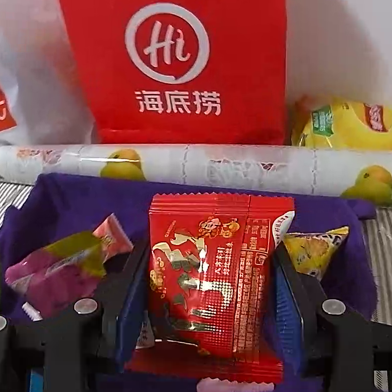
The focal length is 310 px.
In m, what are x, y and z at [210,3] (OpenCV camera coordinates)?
(0.011, -0.164, 0.228)

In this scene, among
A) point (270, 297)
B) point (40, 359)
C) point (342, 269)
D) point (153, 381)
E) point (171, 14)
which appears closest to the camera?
point (40, 359)

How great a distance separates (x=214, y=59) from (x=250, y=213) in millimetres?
206

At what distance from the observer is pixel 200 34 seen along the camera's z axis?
0.825 feet

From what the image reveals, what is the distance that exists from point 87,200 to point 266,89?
220 mm

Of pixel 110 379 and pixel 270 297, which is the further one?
pixel 110 379

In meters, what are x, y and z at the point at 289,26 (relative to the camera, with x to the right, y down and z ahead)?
(0.116, -0.210, 0.330)

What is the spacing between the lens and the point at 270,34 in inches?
9.39

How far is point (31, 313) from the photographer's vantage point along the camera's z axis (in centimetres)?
23.7

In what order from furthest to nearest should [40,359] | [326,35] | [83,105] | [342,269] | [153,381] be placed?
1. [83,105]
2. [326,35]
3. [342,269]
4. [153,381]
5. [40,359]

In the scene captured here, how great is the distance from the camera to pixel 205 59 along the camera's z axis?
0.268 metres

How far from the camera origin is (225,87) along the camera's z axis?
0.285 meters

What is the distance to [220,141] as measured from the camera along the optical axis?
0.330 meters

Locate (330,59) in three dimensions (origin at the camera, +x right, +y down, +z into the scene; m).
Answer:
(0.175, -0.175, 0.346)

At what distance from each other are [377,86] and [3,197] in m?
0.541

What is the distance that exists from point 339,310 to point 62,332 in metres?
0.073

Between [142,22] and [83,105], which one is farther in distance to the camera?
[83,105]

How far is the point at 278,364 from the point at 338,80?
38.1 cm

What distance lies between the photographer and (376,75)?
0.342 m

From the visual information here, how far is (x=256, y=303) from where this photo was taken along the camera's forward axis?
3.66 inches

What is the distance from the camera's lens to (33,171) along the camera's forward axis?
0.342 metres

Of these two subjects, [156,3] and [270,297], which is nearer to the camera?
[270,297]

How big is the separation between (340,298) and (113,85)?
0.301 metres
